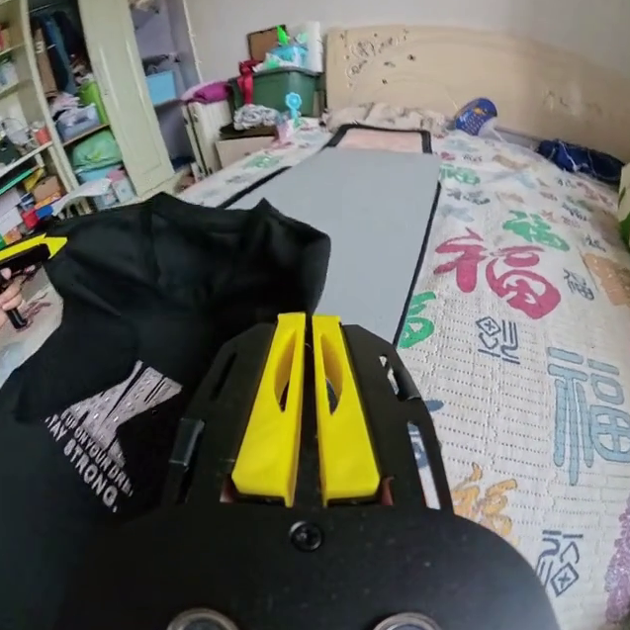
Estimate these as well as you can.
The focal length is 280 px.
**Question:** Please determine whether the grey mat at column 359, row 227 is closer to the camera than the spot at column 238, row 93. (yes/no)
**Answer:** yes

